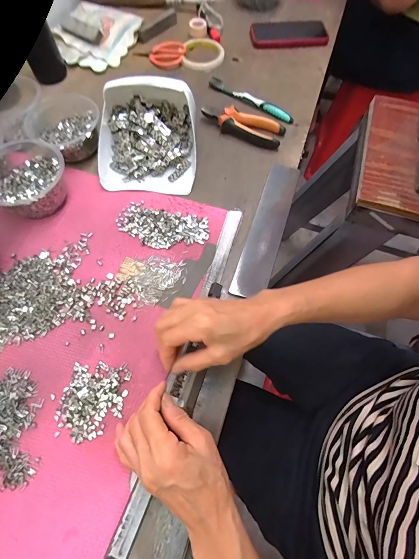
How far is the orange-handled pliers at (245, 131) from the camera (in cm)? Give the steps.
Opposite edges: (201, 112), (279, 142)
Real size across the line of sight ≈ 15.3 cm
Size in the image = sqrt((279 - 201)^2 + (142 - 112)^2) = 84 px
Focal length ≈ 290 px
Distance from the camera = focal length * real size / size in the image = 290 * 15.3 / 84 = 52.8 cm
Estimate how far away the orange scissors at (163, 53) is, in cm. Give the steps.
Opposite edges: (134, 54), (184, 44)
Real size across the line of sight ≈ 10.7 cm
Size in the image = sqrt((184 - 134)^2 + (54 - 44)^2) = 51 px
Distance from the camera = focal length * real size / size in the image = 290 * 10.7 / 51 = 60.8 cm
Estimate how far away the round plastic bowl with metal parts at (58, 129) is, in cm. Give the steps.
Opposite edges: (23, 128), (98, 128)
Real size across the line of sight ≈ 12.7 cm
Size in the image = 98 - 23 = 75 px
Distance from the camera = focal length * real size / size in the image = 290 * 12.7 / 75 = 49.1 cm
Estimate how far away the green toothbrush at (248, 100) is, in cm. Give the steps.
Opposite edges: (209, 81), (294, 120)
Real size across the line of sight ≈ 17.9 cm
Size in the image = sqrt((294 - 209)^2 + (120 - 81)^2) = 94 px
Distance from the camera = focal length * real size / size in the image = 290 * 17.9 / 94 = 55.2 cm
